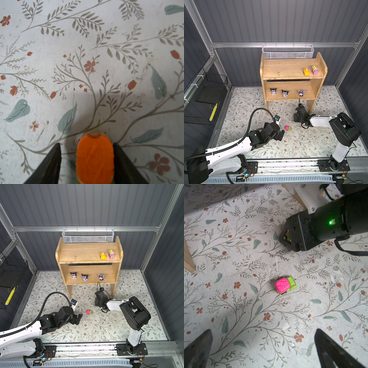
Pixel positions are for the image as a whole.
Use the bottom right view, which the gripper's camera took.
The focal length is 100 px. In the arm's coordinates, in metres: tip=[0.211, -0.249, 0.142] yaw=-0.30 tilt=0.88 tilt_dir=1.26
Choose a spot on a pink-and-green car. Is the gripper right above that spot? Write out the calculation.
Pink-and-green car: pixel (285, 285)
Spot straight below the gripper: (261, 329)
Offset right in the picture ≈ 0.049 m
Offset up in the picture ≈ 0.078 m
Picture right, in the arm's axes = (cos(yaw), sin(yaw)) = (cos(-0.30), sin(-0.30)) = (0.955, -0.296)
Picture up, in the arm's axes = (-sin(yaw), cos(yaw)) = (0.296, 0.955)
Move = offset right * picture right + offset up * picture up = 0.049 * (0.955, -0.296) + 0.078 * (0.296, 0.955) = (0.070, 0.060) m
Goal = tip + move = (0.211, -0.249) + (0.070, 0.060) = (0.281, -0.189) m
Distance to move = sqrt(0.070^2 + 0.060^2) = 0.092 m
Lined up (within 0.02 m)? 0.092 >= 0.02, so no
